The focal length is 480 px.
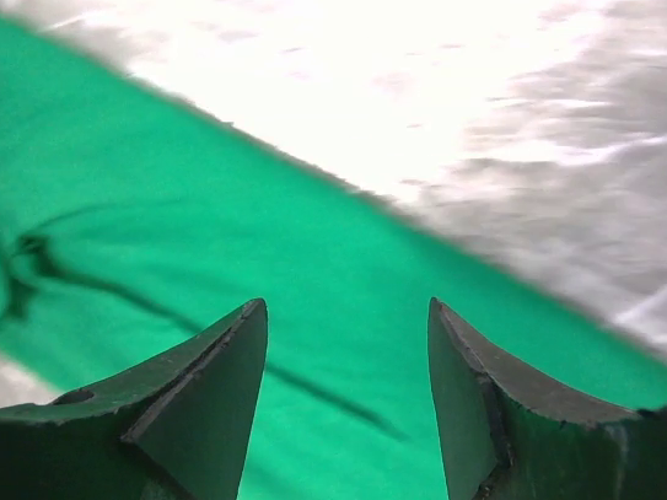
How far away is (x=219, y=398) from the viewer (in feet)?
0.336

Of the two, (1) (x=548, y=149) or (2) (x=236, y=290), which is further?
(2) (x=236, y=290)

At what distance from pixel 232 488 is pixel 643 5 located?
0.186 meters

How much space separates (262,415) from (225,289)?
0.079 meters

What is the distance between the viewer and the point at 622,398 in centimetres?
19.7

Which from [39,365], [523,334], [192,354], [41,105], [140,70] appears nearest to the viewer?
[192,354]

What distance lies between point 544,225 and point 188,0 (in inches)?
6.79

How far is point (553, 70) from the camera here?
165mm

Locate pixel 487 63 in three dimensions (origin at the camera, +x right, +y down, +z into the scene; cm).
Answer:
(5.6, -6.8, 17.1)

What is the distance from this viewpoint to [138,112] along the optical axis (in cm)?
22.7

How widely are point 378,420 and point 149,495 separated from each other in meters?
0.191

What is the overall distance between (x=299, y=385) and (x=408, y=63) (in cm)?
16.8

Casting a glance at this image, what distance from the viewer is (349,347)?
238 millimetres

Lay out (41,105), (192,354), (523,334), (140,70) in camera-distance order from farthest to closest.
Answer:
(41,105), (140,70), (523,334), (192,354)

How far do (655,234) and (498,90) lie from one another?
0.079m

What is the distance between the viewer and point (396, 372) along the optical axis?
9.21 inches

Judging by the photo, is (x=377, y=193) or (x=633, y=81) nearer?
(x=633, y=81)

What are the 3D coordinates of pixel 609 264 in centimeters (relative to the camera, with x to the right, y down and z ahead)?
(10.8, 0.6, 18.1)

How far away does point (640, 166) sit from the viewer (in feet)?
0.542

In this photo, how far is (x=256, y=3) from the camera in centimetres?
19.4

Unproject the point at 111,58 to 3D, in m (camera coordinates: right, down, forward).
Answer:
(-0.102, -0.088, 0.227)

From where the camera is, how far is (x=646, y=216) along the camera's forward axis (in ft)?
0.558

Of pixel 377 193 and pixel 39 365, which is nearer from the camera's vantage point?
pixel 377 193
